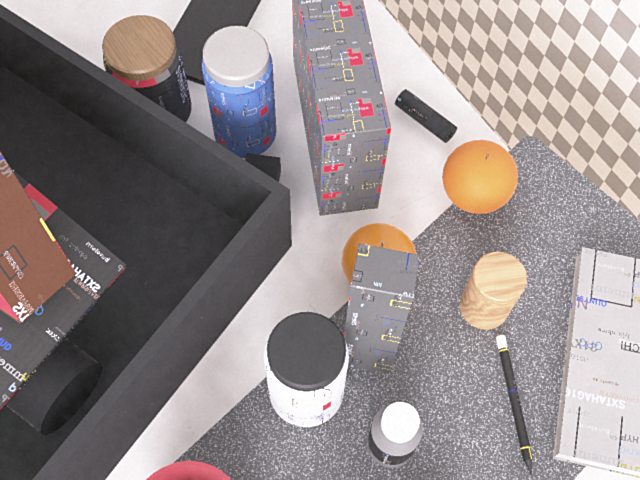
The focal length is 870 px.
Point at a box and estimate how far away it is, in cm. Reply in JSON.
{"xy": [379, 305], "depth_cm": 65.8}
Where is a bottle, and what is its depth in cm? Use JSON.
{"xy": [394, 434], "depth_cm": 69.7}
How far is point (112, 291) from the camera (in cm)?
84.2
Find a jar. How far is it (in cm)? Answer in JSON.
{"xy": [306, 368], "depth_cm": 67.9}
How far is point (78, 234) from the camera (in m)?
0.697
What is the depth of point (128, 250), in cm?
86.0
